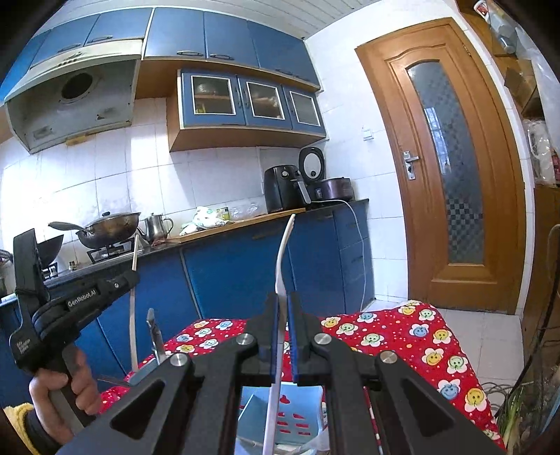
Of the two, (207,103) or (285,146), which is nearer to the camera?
(207,103)

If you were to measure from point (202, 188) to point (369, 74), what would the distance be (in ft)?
4.51

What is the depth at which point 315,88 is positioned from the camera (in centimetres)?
135.3

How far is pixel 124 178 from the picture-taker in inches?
36.33

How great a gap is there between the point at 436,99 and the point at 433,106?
2.04 inches

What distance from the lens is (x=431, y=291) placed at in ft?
3.74

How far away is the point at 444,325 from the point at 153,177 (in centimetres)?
137.2

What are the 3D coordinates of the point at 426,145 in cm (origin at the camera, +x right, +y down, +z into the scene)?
(86.6, -58.1, 95.8)

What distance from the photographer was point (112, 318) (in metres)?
0.52

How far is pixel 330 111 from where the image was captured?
4.625 feet

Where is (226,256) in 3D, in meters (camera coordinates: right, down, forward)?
(-0.204, 0.050, 0.793)

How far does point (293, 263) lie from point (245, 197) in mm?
639

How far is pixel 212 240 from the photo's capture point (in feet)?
2.49

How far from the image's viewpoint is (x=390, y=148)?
3.760ft

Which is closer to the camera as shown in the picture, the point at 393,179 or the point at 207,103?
the point at 207,103

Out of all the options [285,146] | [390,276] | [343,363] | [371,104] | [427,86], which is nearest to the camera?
[343,363]

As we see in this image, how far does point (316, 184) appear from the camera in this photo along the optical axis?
4.618 ft

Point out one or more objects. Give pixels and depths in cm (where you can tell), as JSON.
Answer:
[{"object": "red flowered cloth", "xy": [403, 336], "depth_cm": 29.4}, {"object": "wok", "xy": [112, 226], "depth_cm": 64.2}, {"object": "blue box", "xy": [280, 413]}, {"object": "white plastic fork", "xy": [279, 269]}, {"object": "wooden door", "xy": [452, 168], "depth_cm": 88.9}, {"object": "metal utensil", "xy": [155, 333], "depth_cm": 19.9}]
